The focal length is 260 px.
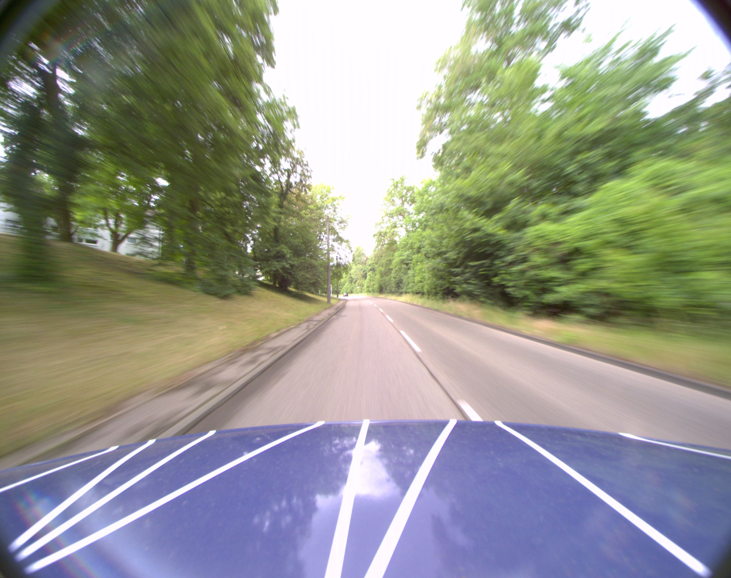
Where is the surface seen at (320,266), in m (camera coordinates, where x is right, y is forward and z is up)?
(-4.64, 25.69, 2.52)

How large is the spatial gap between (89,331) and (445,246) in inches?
558

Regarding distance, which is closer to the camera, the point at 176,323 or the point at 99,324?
the point at 99,324

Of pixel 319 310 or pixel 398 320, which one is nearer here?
pixel 398 320

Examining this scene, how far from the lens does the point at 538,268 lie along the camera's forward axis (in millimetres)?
7940

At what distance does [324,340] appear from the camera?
8.88 meters

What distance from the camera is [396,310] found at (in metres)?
19.4

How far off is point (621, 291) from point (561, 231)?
9.73ft

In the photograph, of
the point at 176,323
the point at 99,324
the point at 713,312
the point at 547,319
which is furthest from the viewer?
the point at 547,319

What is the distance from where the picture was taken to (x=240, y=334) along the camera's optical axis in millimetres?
8066

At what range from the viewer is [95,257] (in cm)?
1029

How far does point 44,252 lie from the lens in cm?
566

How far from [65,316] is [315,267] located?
17759 mm

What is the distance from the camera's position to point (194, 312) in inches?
330

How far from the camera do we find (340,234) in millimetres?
50947

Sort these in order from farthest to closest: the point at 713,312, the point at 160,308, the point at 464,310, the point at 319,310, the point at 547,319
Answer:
1. the point at 319,310
2. the point at 464,310
3. the point at 547,319
4. the point at 160,308
5. the point at 713,312

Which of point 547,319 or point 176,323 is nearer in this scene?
point 176,323

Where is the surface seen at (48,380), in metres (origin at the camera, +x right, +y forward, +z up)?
(-4.48, 3.61, -1.24)

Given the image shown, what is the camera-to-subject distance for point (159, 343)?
18.8 ft

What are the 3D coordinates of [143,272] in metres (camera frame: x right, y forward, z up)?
(-9.30, 10.68, 0.81)

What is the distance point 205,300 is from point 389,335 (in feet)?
24.0

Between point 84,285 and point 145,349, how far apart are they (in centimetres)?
410

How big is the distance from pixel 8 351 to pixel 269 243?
20.2 m
